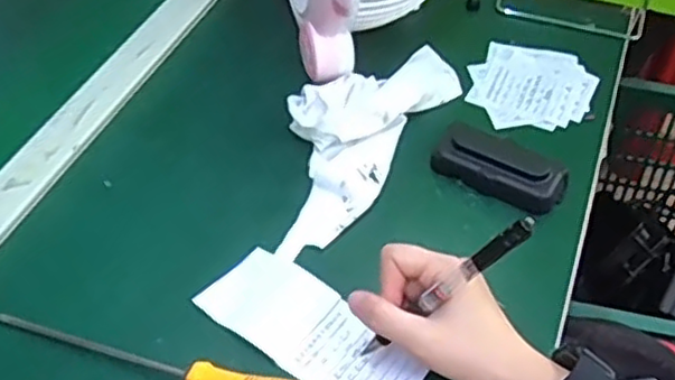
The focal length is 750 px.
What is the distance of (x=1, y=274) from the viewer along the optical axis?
547mm

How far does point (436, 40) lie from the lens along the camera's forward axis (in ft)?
2.316

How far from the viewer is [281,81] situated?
68.6 centimetres

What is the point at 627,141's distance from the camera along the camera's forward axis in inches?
46.78

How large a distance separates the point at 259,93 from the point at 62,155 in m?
0.166

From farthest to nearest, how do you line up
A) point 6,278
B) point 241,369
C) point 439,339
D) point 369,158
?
point 369,158 → point 6,278 → point 241,369 → point 439,339

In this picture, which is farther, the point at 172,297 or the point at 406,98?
the point at 406,98

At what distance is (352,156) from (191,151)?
0.437ft

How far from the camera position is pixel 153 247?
22.41 inches

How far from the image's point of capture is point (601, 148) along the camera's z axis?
2.066 ft

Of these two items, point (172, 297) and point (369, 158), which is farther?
point (369, 158)

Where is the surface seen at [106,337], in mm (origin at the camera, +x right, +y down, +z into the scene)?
(-151, 98, 519)

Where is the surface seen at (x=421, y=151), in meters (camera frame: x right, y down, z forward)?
(0.068, -0.031, 0.607)

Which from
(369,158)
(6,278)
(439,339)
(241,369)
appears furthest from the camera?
(369,158)

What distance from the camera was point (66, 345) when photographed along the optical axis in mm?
521

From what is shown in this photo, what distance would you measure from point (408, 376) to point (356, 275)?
9.8 cm

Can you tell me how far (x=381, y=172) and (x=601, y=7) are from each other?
1.030 feet

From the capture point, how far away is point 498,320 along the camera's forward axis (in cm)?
45.1

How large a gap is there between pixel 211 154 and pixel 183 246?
9.7cm

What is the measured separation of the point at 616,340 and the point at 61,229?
52.9 centimetres

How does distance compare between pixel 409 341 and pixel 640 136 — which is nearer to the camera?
pixel 409 341

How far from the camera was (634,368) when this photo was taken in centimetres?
71.2

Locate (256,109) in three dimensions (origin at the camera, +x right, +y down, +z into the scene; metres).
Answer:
(-0.067, -0.068, 0.664)
